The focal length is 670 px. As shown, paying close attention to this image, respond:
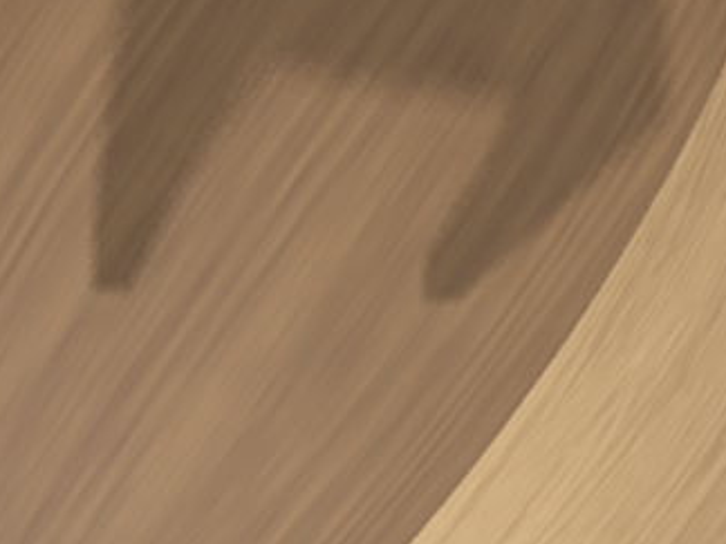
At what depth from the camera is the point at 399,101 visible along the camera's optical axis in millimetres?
157

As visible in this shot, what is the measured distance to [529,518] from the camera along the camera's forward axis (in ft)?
3.056

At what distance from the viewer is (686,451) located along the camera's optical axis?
0.991 meters

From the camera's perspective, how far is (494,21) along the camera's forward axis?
16.0 centimetres

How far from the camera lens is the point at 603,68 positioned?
16.9cm

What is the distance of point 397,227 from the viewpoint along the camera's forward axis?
161 mm

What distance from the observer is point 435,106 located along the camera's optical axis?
159 mm

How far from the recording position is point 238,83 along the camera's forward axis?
14.7 cm

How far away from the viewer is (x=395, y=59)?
15.5 centimetres

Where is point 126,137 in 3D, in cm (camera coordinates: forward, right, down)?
(14.2, -5.2, -3.1)
